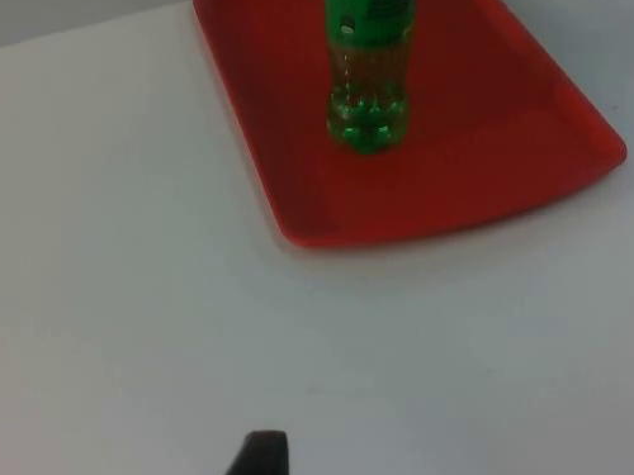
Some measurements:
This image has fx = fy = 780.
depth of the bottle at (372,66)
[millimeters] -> 536 millimeters
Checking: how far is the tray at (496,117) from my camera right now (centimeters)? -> 61.1 centimeters
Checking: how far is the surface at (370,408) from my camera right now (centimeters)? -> 44.8 centimeters
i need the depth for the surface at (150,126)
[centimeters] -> 62.8 centimeters
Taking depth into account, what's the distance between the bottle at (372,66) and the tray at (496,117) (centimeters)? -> 12.8 centimeters
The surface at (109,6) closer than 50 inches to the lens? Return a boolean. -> true
